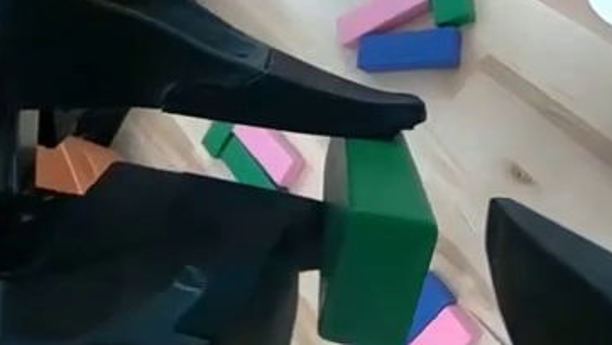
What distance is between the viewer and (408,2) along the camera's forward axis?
36.8cm

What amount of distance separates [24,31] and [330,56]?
0.34 meters

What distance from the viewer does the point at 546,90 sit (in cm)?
31.7

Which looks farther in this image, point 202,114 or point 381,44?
point 381,44

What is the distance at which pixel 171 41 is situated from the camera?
3.88 inches

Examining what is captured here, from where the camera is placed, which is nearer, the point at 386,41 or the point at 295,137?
the point at 386,41

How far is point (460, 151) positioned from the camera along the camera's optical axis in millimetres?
349

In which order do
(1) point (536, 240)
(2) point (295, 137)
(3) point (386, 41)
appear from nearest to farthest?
(1) point (536, 240) < (3) point (386, 41) < (2) point (295, 137)

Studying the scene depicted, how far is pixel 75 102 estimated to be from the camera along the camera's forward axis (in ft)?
0.34

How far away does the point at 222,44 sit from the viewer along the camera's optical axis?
0.11 m

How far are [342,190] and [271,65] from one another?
30 millimetres

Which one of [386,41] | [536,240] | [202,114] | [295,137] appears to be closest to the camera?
[536,240]

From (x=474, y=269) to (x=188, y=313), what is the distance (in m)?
0.30

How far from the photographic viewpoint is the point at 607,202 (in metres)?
0.29

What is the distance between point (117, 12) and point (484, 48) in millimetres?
296

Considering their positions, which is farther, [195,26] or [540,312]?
[195,26]

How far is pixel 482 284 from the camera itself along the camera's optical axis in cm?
33.1

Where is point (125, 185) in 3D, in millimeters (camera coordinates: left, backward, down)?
(43, -138, 3)

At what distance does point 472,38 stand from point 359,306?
30.4 cm

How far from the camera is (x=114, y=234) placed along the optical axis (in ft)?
0.39

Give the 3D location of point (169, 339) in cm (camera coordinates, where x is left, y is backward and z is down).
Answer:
(1.4, -6.1, 1.7)

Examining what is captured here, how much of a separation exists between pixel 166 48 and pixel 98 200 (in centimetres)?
4.8

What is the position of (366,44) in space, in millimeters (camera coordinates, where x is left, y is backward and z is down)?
(-43, -387, -92)
